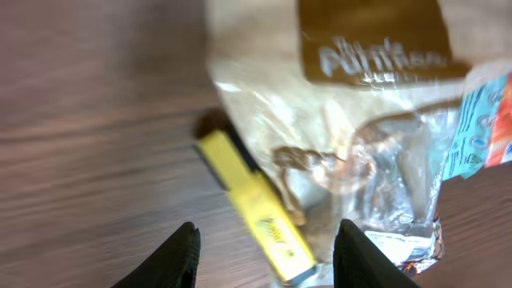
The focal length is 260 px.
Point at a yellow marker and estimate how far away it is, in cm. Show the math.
Position in the image: (253, 198)
Endpoints: (242, 216), (275, 195)
Size in the image = √((275 - 242)² + (216 - 195)²) = 39 px
Physical size ≈ 2.4 cm
Depth = focal length × physical size / size in the image = 260 × 2.4 / 39 = 16.0 cm
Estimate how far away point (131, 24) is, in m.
0.128
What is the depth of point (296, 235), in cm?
16.7
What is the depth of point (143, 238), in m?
0.180
